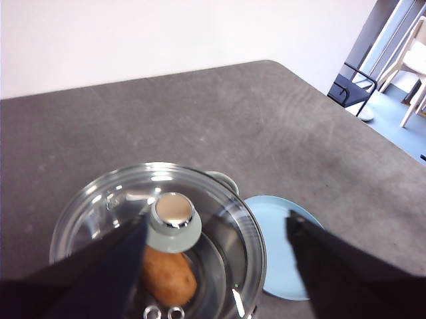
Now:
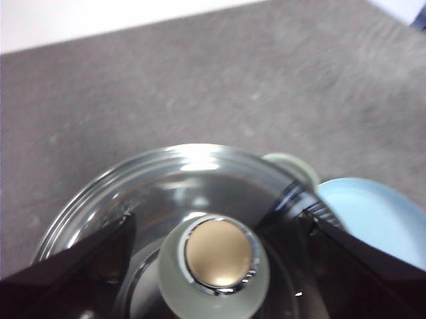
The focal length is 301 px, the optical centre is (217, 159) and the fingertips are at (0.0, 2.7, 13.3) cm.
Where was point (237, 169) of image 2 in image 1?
[188, 180]
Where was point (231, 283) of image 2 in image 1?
[180, 222]
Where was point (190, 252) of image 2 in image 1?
[158, 209]
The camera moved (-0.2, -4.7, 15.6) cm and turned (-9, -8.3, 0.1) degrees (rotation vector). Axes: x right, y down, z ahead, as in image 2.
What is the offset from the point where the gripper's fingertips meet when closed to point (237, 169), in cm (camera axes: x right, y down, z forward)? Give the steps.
Same point in image 1: (188, 180)
Lens distortion: small
Without the rotation = (188, 180) rotated by (9, 8.3, -0.1) degrees = (232, 133)
Shift in y = 133 - 169 = -36 px
Pixels from centre = 133 - 159 = -26 px
Depth = (focal length · move down - pixels from centre · move ahead) / shift = (301 · (-4.7) - (-26) · 15.6) / (-36) = (-1414.7 - (-405.6)) / (-36) = -1009.1 / (-36) = 28.0 cm
Right of the camera = (x - centre x) · depth / focal length = (237 - 217) · 28.0 / 301 = 1.9 cm
Down from the camera = (y - centre y) · depth / focal length = (169 - 159) · 28.0 / 301 = 0.9 cm
From the fingertips = (right, down, depth) - fingertips = (1.9, 0.9, 28.0) - (0.0, 2.7, 13.3) = (1.9, -1.8, 14.7) cm
Would closing now pinch that exact spot? no
